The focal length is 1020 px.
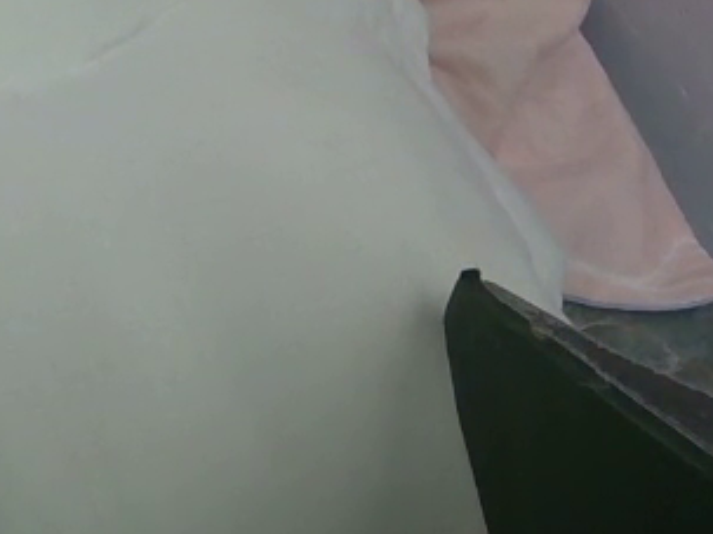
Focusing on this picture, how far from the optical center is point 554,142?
0.336 metres

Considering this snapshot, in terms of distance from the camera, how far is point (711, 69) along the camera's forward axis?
15.15 inches

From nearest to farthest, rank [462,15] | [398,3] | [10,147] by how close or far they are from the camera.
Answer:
1. [10,147]
2. [398,3]
3. [462,15]

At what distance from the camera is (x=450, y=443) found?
0.557ft

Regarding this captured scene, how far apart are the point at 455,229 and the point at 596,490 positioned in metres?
0.077

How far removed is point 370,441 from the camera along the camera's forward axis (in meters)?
0.166

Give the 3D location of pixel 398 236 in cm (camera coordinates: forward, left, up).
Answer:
(17.2, -0.6, 0.5)

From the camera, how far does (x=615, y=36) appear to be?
0.415 meters

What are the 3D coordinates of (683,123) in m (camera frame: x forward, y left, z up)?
(0.396, -0.117, 0.054)

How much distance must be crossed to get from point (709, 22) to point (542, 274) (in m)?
0.231

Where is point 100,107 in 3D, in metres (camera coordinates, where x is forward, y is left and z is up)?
(0.168, 0.044, 0.027)

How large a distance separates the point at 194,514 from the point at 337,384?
3.0 cm

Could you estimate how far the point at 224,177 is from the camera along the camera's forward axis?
0.168 metres

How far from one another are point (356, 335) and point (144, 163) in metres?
0.044

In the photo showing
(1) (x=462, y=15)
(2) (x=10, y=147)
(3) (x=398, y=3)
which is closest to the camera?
(2) (x=10, y=147)

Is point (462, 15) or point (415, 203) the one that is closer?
point (415, 203)

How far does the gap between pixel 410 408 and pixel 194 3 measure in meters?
0.081

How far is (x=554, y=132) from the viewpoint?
0.337 metres

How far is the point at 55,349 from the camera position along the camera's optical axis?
15.2 cm

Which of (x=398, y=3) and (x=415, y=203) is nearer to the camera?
(x=415, y=203)

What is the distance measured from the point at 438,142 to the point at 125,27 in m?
0.061

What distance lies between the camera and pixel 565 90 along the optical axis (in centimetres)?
34.2
